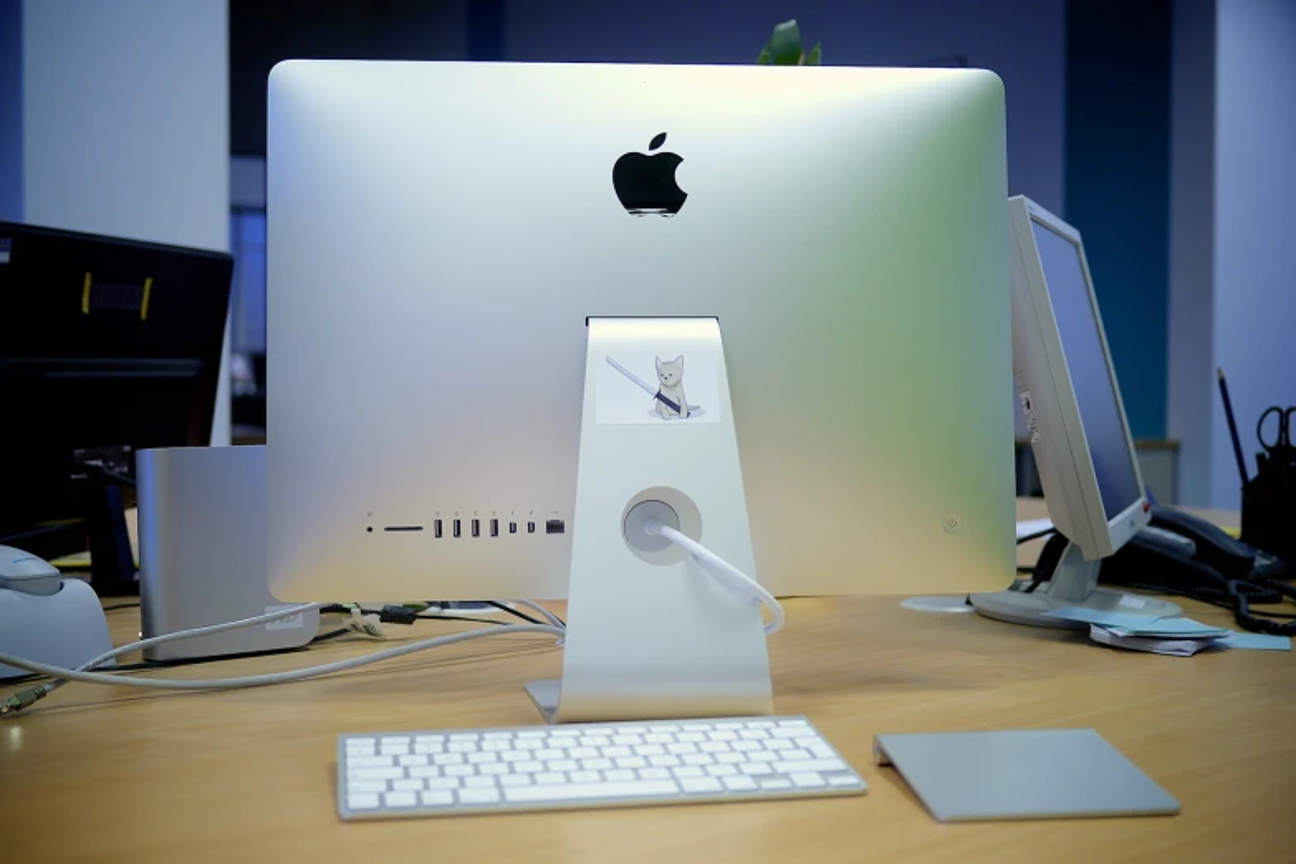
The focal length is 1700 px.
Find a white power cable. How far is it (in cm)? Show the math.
Position in the image: (722, 571)
Opposite edges: (648, 520), (785, 619)
Size in pixels = sqrt((785 - 648)**2 + (619 - 520)**2) = 169 px
Physical size ~ 10.7 cm
Distance from the camera = focal length * physical size / size in pixels = 1700 * 10.7 / 169 = 107.6 cm
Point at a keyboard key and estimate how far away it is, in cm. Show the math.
Position in the image: (590, 792)
Opposite edges: (505, 795), (677, 787)
Size in pixels = sqrt((677 - 505)**2 + (795 - 787)**2) = 172 px
Physical size ~ 9.5 cm
Distance from the camera = focal length * physical size / size in pixels = 1700 * 9.5 / 172 = 93.9 cm
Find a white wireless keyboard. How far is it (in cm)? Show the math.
Position in the image: (586, 767)
Opposite edges: (338, 777), (844, 762)
Size in pixels = sqrt((844 - 338)**2 + (777 - 762)**2) = 506 px
Physical size ~ 28.8 cm
Distance from the camera = focal length * physical size / size in pixels = 1700 * 28.8 / 506 = 96.8 cm
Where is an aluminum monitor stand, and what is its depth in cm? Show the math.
Position in the image: (649, 583)
Opposite edges: (656, 318), (659, 715)
Size in pixels = sqrt((659 - 656)**2 + (715 - 318)**2) = 397 px
Physical size ~ 25.6 cm
Distance from the camera = focal length * physical size / size in pixels = 1700 * 25.6 / 397 = 109.6 cm
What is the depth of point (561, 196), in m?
1.141
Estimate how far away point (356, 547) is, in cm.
113.4
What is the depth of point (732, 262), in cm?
116.0
